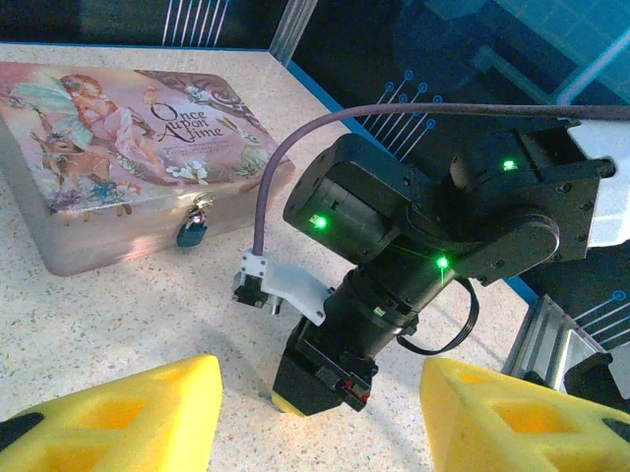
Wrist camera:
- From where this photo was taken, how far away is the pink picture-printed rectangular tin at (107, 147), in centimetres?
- approx. 32.2 centimetres
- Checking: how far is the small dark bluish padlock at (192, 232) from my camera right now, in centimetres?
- approx. 36.9 centimetres
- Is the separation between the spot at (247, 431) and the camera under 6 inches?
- no
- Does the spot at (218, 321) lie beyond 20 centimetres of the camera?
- yes
